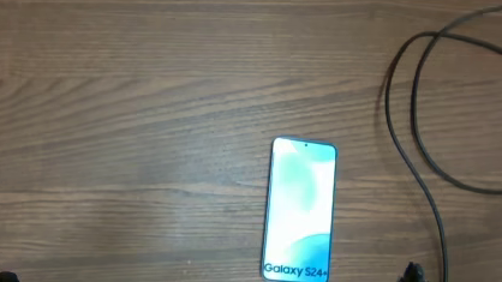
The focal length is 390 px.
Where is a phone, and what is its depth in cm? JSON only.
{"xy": [303, 161], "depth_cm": 44.2}
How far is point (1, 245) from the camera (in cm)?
39.4
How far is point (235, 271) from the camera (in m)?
0.421
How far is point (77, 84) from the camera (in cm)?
42.9
